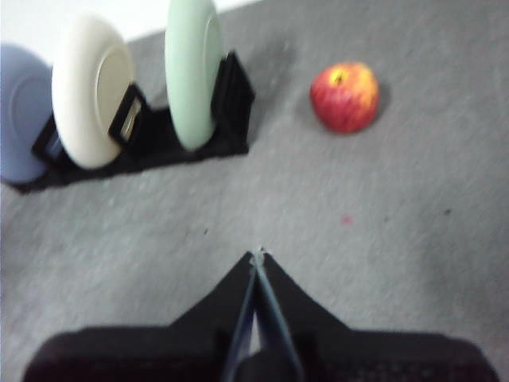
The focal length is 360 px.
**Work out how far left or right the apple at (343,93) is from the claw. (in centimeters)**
Something like 8.6 centimeters right.

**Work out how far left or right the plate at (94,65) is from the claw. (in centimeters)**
Something like 19.2 centimeters left.

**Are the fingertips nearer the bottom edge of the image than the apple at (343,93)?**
Yes.

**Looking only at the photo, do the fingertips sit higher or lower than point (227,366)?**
The fingertips are higher in the photo.

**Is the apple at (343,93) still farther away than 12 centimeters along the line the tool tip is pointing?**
yes

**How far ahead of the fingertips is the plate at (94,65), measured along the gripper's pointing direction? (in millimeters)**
335 millimeters more.

